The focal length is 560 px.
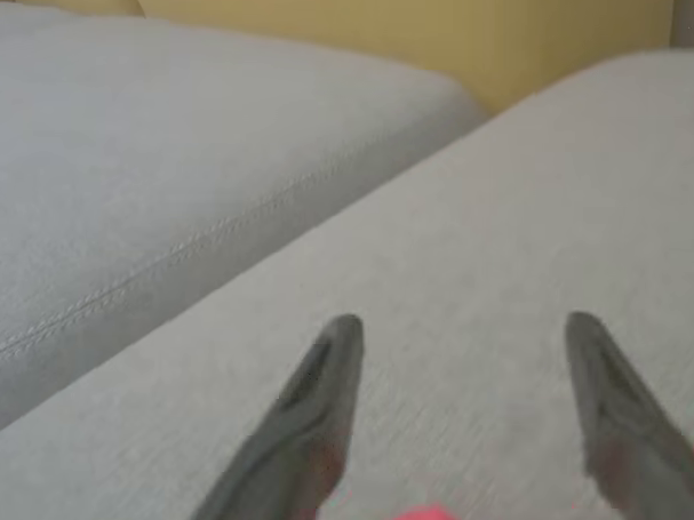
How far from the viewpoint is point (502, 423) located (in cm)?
18.0

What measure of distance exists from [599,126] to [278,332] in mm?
248

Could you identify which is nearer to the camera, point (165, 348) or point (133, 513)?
point (133, 513)

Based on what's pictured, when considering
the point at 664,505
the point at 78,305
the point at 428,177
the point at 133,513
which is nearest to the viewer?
the point at 664,505

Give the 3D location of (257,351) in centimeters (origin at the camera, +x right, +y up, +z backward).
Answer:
(-3.8, -4.0, -25.3)

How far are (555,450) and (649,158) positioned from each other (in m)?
0.21

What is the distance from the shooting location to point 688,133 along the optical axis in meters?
0.31

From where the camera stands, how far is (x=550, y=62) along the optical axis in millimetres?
587

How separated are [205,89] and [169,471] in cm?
51.8

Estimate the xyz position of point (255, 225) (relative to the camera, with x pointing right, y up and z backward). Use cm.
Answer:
(-7.1, 2.7, -47.2)

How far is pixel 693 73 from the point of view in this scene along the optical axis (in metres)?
0.41

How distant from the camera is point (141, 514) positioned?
0.20 metres

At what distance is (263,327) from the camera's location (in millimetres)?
268

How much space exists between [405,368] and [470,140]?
23.0 centimetres

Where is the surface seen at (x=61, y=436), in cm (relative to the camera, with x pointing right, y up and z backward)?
(-11.6, -7.3, -24.9)

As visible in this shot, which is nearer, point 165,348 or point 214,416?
point 214,416

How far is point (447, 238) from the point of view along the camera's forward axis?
0.929ft

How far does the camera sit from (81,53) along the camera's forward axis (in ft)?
3.09

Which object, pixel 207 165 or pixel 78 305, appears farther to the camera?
pixel 207 165

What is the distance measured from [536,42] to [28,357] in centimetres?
53.4

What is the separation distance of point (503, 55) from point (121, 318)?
0.46m

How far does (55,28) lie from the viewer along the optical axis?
4.017 ft

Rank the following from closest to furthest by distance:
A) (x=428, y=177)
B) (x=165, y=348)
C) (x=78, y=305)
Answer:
(x=165, y=348), (x=428, y=177), (x=78, y=305)
